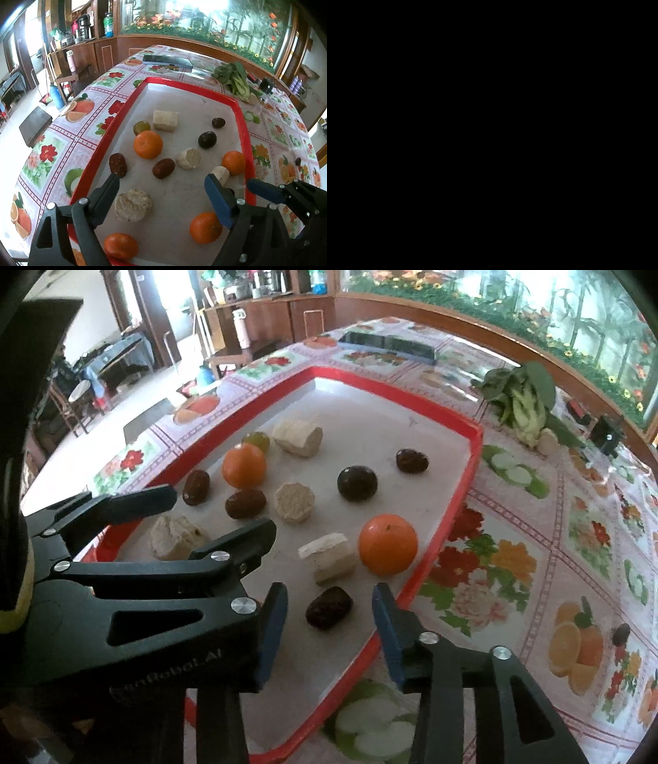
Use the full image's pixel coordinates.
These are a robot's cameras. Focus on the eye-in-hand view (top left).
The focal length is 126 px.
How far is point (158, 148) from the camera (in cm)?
15.1
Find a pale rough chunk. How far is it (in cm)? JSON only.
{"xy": [133, 207], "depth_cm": 10.3}
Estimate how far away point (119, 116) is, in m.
0.173
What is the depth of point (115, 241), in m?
0.082
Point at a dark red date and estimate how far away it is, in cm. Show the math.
Position in the image: (163, 168)
Edge pixels: (153, 175), (174, 161)
Apparent span = √((174 − 153)² + (175 − 161)²) = 25 px
Actual span ≈ 3.0 cm
Distance from the camera = focal length × actual span / apparent span = 126 × 3.0 / 25 = 15.1 cm
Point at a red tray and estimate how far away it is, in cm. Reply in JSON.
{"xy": [114, 131], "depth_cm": 16.8}
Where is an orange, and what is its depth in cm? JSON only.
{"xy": [148, 144], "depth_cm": 14.5}
